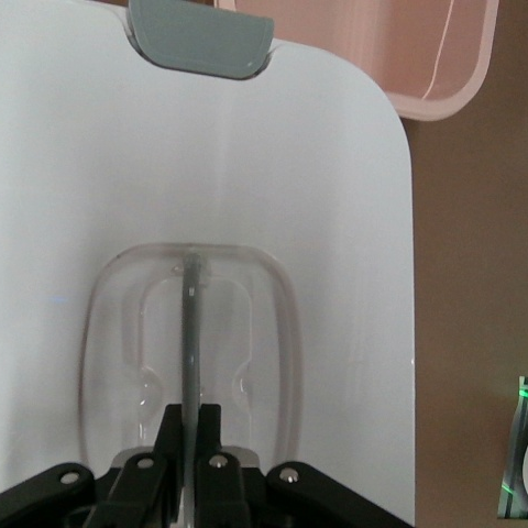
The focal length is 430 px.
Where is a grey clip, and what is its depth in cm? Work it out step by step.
Position in the image: (182, 35)
Edge pixels: (131, 27), (269, 50)
Size in the image = sqrt((269 - 131)**2 + (50 - 27)**2) = 140 px
Physical size ~ 6.6 cm
Distance = focal length * physical size / size in the image = 430 * 6.6 / 140 = 20.3 cm
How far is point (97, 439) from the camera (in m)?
0.192
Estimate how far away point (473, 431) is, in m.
0.547
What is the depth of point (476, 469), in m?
0.554
